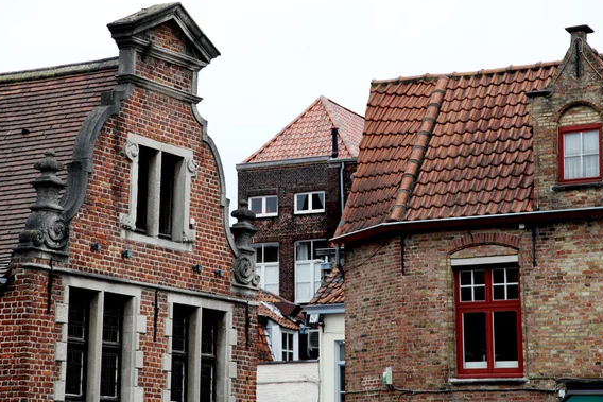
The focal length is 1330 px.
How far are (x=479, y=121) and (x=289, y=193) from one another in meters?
23.2

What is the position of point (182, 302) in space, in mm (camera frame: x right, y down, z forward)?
(-2164, 1847, 24105)

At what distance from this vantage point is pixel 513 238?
24130mm

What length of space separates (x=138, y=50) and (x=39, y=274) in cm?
500

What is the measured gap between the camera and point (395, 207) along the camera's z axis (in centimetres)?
2498

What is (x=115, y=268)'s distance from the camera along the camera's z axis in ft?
74.1

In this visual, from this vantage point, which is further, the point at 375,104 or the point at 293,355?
the point at 293,355

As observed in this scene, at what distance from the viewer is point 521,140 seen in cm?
2514

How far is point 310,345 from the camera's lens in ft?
126

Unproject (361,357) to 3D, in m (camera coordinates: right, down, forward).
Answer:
(1.16, 3.03, 25.63)

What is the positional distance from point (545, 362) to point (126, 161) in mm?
8168

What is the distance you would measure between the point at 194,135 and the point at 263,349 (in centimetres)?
1326

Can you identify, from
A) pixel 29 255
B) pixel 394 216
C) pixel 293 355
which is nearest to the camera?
pixel 29 255

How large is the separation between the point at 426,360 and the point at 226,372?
3763 mm

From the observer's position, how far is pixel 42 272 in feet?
69.1

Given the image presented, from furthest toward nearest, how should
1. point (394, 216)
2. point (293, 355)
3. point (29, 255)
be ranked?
point (293, 355) > point (394, 216) > point (29, 255)

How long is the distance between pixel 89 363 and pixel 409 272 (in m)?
6.33

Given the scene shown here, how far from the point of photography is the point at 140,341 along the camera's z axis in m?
23.0

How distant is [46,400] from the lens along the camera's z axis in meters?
20.9

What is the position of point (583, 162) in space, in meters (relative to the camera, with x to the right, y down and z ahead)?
(5.08, -0.69, 23.94)

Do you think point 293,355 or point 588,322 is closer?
point 588,322

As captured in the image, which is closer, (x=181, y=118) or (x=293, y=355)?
(x=181, y=118)

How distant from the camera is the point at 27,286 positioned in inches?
821
